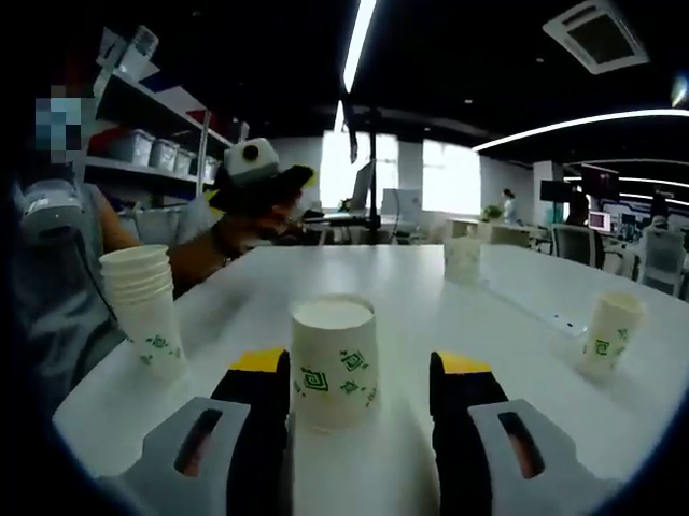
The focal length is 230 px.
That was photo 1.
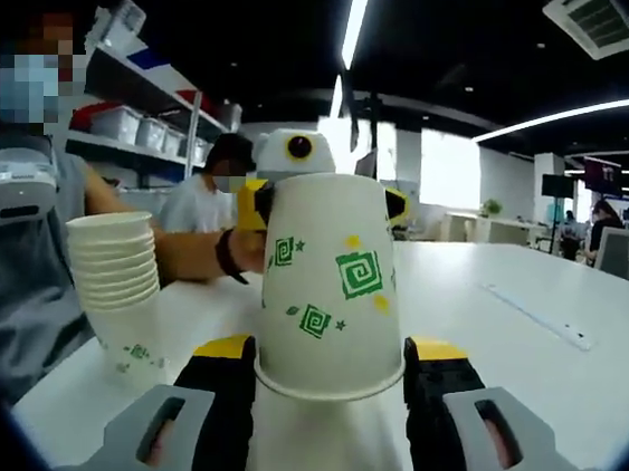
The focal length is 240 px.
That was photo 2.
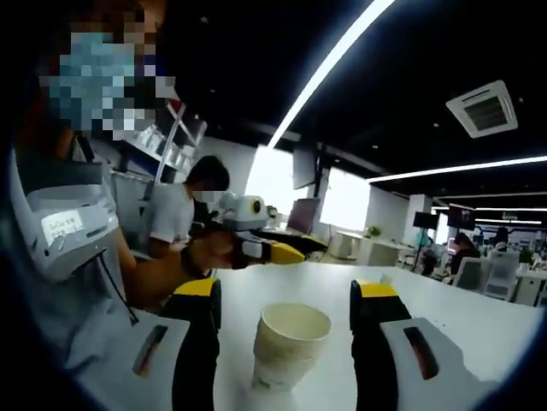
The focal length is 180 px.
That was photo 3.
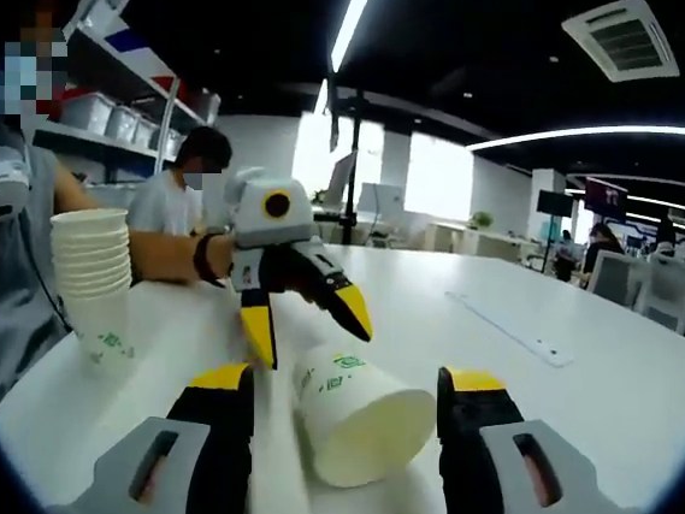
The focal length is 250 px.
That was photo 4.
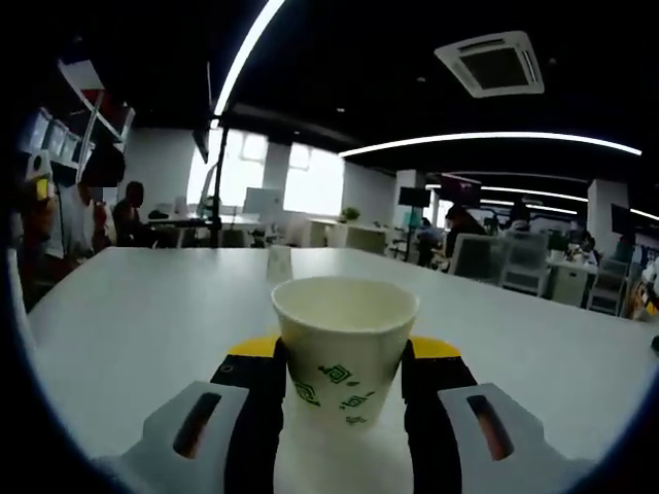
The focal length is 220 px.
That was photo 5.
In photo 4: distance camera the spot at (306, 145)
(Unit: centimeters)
473.3 centimetres
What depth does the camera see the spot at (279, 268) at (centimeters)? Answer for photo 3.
71.5 centimetres
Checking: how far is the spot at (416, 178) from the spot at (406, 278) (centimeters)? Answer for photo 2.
499.3 centimetres
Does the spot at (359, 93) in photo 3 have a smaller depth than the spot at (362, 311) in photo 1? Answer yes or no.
No
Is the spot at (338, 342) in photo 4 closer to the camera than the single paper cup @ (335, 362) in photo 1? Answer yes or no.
No
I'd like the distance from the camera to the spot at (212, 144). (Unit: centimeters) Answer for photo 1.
220.0 centimetres
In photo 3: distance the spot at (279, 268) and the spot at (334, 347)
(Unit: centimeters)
47.3 centimetres
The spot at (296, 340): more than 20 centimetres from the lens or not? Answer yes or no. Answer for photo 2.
No
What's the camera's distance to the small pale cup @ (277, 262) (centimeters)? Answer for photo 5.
50.1 centimetres
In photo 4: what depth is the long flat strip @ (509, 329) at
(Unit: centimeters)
32.3 centimetres
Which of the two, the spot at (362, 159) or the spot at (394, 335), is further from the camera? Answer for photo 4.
The spot at (362, 159)
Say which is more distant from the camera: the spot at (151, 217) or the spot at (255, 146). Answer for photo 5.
The spot at (255, 146)
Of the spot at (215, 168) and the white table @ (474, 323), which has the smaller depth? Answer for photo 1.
The white table @ (474, 323)
